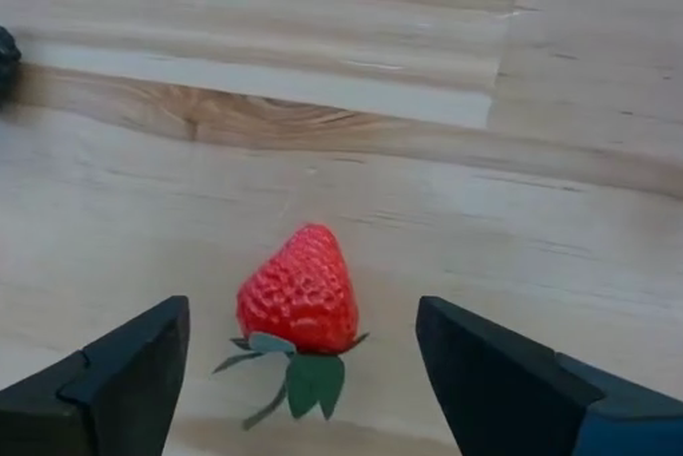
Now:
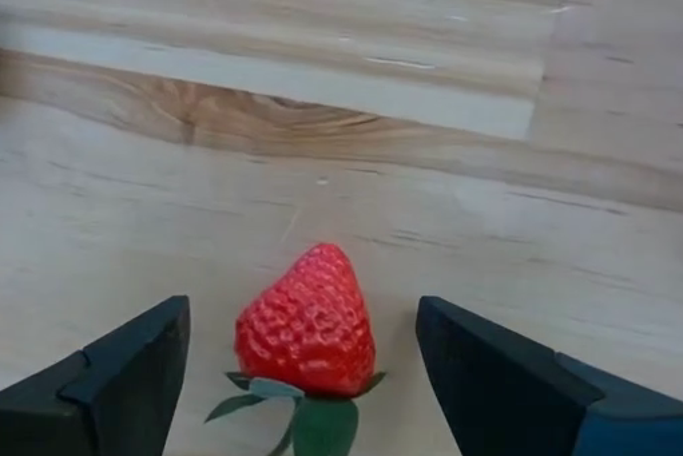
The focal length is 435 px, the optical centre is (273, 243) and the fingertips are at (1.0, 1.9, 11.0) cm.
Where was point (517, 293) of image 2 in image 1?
[487, 265]
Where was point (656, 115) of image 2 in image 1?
[600, 104]
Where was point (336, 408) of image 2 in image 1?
[323, 361]
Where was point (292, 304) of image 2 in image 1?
[283, 272]
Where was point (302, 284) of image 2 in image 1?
[292, 256]
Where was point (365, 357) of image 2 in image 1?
[348, 316]
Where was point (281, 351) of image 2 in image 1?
[274, 310]
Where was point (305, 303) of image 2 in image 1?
[294, 272]
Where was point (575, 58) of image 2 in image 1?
[526, 56]
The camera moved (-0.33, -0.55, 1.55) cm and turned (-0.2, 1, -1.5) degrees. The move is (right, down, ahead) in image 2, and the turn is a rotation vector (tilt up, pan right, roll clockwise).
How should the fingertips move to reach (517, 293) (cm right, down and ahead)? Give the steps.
In image 1: (487, 265)
Lens distortion: small
With the camera's turn undone = (487, 265) rotated by (0.2, -1, 1.5) degrees = (477, 269)
Disparity in x = 477 - 517 = -40 px
Pixels from centre = 477 - 273 = 204 px
Depth = (focal length * move right - pixels from centre * move ahead) / disparity = (435 * (-0.33) - 204 * 1.55) / (-40) = (-143.55 - 316.2) / (-40) = -459.75 / (-40) = 11.5 cm
Right of the camera = (x - centre x) * depth / focal length = (517 - 273) * 11.5 / 435 = 6.5 cm
Down from the camera = (y - centre y) * depth / focal length = (293 - 243) * 11.5 / 435 = 1.3 cm
From the fingertips = (right, down, depth) - fingertips = (6.5, 1.3, 11.5) - (1.0, 1.9, 11.0) = (5.5, -0.6, 0.5) cm
Between the fingers? no
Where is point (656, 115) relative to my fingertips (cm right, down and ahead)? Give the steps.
In image 1: (600, 104)
Lens distortion: small
With the camera's turn undone = (600, 104) rotated by (0.2, -1, 1.5) degrees = (592, 113)
Disparity in x = 592 - 656 = -64 px
Pixels from centre = 592 - 273 = 319 px
Depth = (focal length * move right - pixels from centre * move ahead) / disparity = (435 * (-0.33) - 319 * 1.55) / (-64) = (-143.55 - 494.45) / (-64) = -638 / (-64) = 10.0 cm
Right of the camera = (x - centre x) * depth / focal length = (656 - 273) * 10.0 / 435 = 8.8 cm
Down from the camera = (y - centre y) * depth / focal length = (115 - 243) * 10.0 / 435 = -2.9 cm
From the fingertips = (right, down, depth) - fingertips = (8.8, -2.9, 10.0) - (1.0, 1.9, 11.0) = (7.8, -4.8, -1.0) cm
Between the fingers? no
